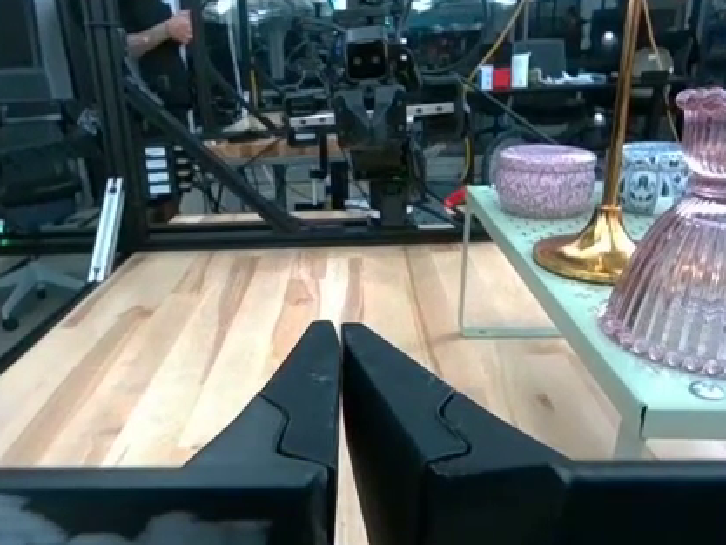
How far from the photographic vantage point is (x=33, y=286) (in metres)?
2.519

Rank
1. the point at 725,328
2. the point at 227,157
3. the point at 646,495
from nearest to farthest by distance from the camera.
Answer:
the point at 646,495, the point at 725,328, the point at 227,157

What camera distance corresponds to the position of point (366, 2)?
61.4 centimetres

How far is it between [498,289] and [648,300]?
0.378 metres

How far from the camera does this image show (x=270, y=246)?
29.59 inches

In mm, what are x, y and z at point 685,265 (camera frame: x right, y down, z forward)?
(114, -3, 215)

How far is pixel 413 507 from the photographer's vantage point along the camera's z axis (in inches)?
2.68

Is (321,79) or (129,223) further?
(129,223)

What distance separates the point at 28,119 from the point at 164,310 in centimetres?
42.5

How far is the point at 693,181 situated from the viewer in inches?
8.54

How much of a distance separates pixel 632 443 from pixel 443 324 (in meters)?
0.335

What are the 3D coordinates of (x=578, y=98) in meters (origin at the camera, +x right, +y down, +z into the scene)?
(1.453, -1.190, 3.980)

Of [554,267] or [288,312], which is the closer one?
[554,267]

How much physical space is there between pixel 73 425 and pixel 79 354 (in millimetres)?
113

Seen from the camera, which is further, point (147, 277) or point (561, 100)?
point (561, 100)

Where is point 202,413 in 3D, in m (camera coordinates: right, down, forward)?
(-0.119, 0.104, 0.407)

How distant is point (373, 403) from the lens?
0.082 meters

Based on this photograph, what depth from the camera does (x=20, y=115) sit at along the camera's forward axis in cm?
79.4

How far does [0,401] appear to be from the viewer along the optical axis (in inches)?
16.31

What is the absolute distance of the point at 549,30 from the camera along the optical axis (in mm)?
4311

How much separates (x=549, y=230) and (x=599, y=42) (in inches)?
181.96

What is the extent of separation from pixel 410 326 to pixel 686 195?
32.9 cm

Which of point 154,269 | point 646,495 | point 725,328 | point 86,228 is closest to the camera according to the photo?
point 646,495
